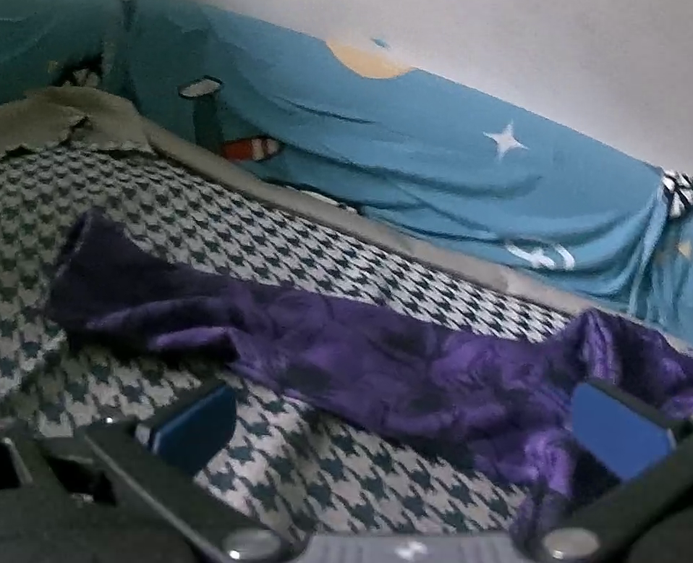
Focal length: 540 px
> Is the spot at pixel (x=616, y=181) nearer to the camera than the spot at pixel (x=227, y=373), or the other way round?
The closer one is the spot at pixel (x=227, y=373).
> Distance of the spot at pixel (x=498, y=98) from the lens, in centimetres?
Somewhere near 59.8 cm.
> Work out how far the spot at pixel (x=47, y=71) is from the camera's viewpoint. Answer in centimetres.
Around 50.4 cm.
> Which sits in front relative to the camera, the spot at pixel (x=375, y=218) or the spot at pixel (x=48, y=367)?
The spot at pixel (x=48, y=367) sits closer.
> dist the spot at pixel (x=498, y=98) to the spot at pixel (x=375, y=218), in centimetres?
21.4 cm or so.
